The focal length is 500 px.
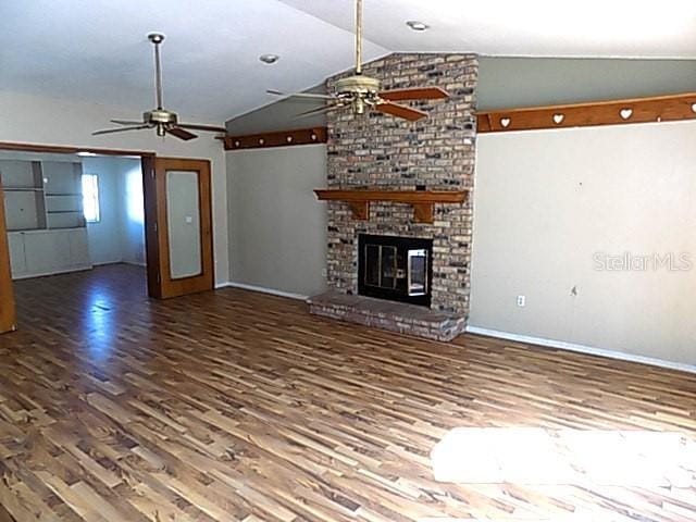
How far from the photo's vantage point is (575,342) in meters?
5.03

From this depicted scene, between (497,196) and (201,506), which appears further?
(497,196)

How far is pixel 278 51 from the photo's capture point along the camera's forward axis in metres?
5.29

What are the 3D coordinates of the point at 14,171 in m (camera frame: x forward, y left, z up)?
(8.98, 6.00, 1.62)

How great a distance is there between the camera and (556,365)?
459 cm

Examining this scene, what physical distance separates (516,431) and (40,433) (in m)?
3.17

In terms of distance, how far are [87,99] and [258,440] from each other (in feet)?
16.1

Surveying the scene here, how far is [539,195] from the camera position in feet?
16.6

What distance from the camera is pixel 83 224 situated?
9711 mm

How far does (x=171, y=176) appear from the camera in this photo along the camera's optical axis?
284 inches

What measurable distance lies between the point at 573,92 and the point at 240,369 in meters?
4.07

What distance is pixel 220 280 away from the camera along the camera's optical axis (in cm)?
805

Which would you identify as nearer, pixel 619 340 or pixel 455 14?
pixel 455 14

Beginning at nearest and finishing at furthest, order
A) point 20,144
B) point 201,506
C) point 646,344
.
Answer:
point 201,506
point 646,344
point 20,144

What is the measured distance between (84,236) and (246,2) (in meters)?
7.17

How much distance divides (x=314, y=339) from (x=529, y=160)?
291cm

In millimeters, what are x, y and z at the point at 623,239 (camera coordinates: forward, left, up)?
(4672, -2584, 199)

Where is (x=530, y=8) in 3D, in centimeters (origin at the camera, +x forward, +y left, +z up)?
(347, -127, 176)

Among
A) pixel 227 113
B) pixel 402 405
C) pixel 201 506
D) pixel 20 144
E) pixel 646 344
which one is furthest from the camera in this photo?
pixel 227 113

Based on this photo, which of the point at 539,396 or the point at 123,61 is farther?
the point at 123,61

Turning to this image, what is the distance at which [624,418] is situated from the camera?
353 cm

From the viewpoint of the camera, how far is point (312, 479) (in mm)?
2818

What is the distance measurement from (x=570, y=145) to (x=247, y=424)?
389 cm
